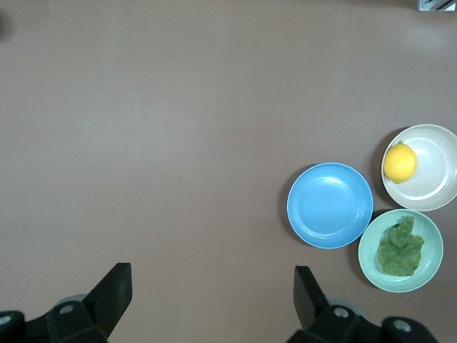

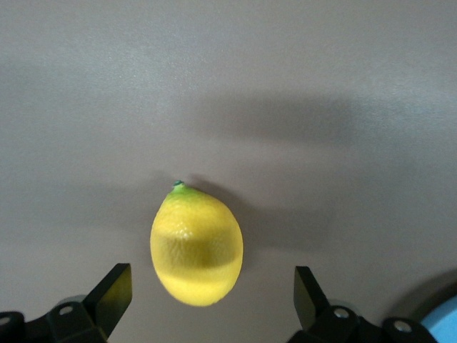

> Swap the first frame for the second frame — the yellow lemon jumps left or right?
left
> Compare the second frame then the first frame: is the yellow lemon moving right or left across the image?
right
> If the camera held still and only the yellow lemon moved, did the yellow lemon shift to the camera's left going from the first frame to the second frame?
yes
